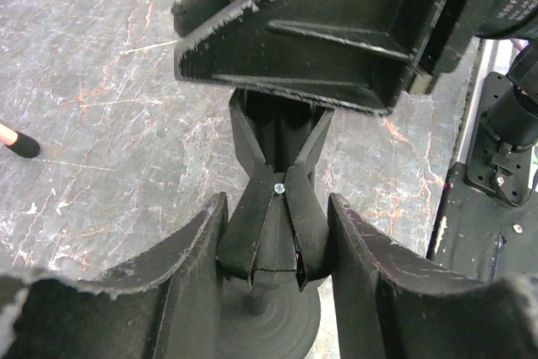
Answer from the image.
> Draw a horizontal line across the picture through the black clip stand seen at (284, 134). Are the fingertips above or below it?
below
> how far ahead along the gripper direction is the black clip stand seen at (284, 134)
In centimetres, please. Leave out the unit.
3.0
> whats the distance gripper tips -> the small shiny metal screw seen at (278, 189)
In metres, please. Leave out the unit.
0.014
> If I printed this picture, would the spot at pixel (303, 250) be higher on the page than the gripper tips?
no
